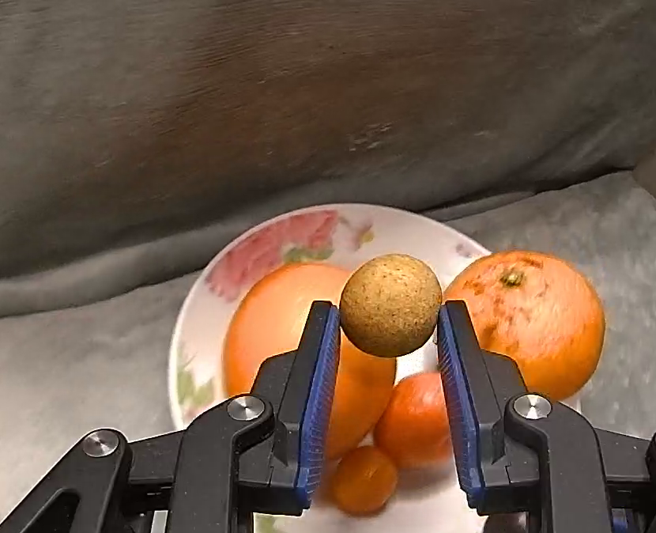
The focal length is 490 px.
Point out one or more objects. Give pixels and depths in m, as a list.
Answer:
- tan round fruit (390, 304): 0.115 m

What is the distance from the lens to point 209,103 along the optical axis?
16.0 centimetres

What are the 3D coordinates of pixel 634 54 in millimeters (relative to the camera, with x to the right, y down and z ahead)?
(196, -132, 244)

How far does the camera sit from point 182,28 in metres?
0.130

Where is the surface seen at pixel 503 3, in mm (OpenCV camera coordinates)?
(75, -113, 178)

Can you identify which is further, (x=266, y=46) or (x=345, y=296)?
(x=266, y=46)

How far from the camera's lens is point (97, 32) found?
0.123 meters

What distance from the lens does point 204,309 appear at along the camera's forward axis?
193 mm

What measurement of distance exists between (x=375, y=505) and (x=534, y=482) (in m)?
0.120

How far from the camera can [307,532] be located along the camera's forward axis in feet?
0.512

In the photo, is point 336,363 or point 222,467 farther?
point 336,363

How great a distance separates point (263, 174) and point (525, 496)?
0.177 metres

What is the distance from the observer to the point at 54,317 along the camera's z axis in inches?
7.93

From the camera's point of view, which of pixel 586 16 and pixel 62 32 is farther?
pixel 586 16

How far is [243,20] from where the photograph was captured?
137mm

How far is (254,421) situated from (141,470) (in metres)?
0.023

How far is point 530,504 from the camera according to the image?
0.223ft

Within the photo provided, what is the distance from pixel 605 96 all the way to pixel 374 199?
17.4 cm
